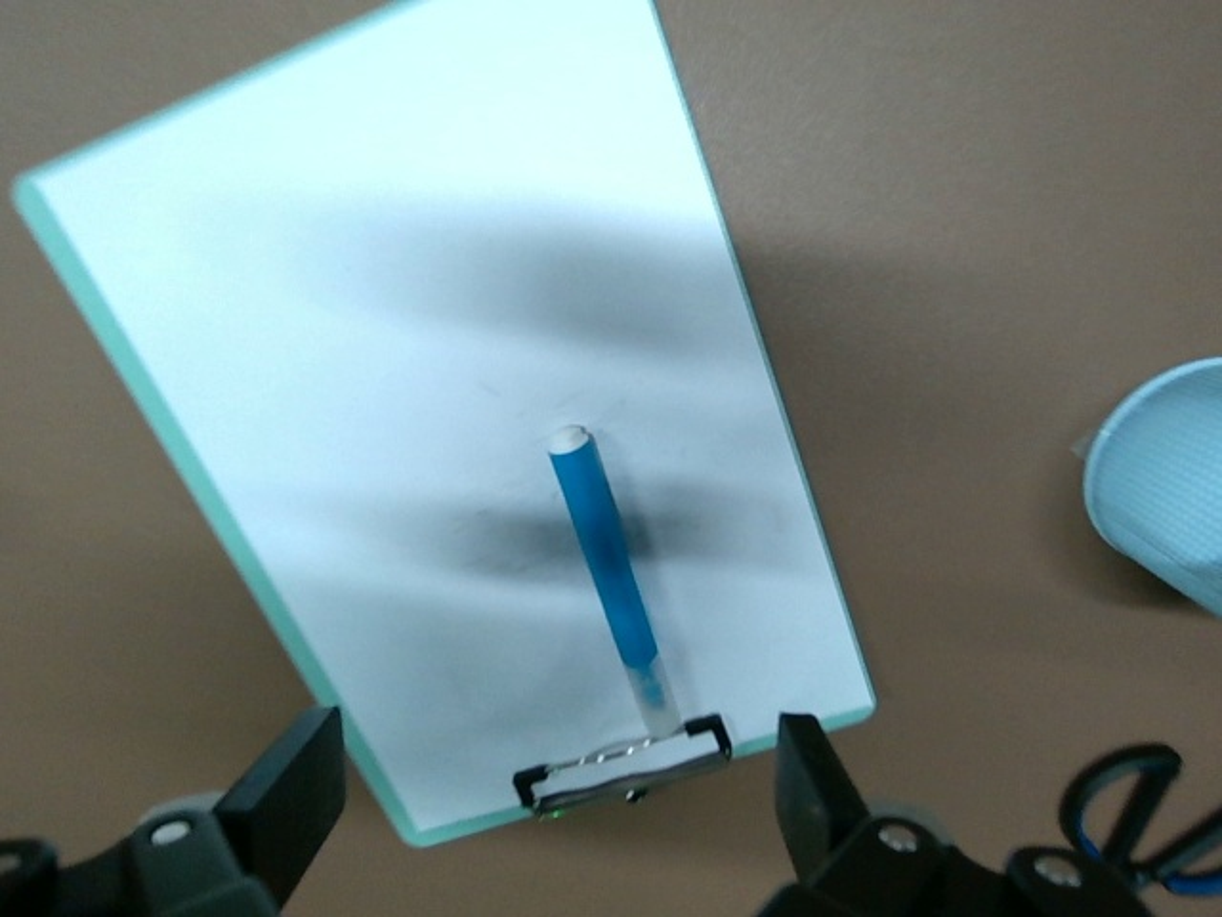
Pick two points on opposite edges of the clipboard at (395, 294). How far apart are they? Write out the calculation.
Real size: about 28.5 cm
Edge pixels: (314, 42), (545, 758)
Size in pixels = sqrt((545 - 314)^2 + (758 - 42)^2) = 752 px
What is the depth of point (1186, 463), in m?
0.27
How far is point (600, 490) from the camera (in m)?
0.27
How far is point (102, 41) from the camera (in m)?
0.24
